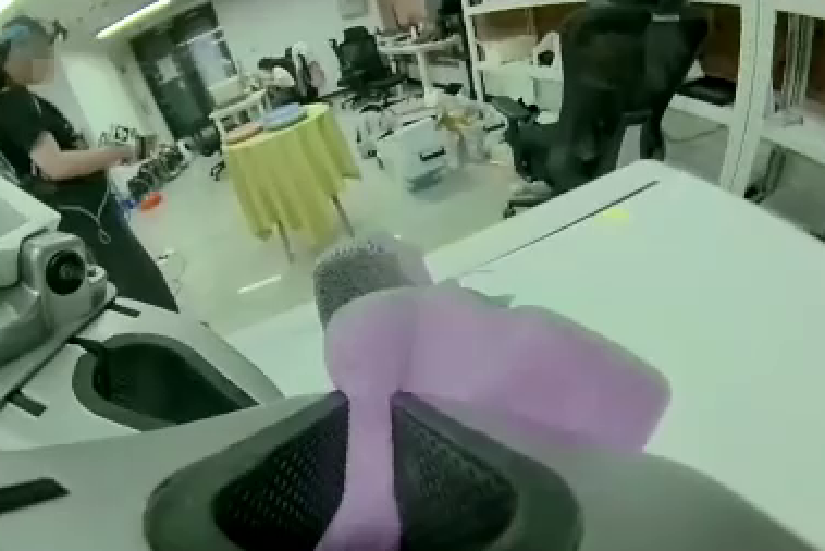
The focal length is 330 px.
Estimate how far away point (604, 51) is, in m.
0.702
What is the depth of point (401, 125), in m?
2.045
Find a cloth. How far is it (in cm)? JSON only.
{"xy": [288, 175], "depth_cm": 151.6}
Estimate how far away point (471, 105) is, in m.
2.483
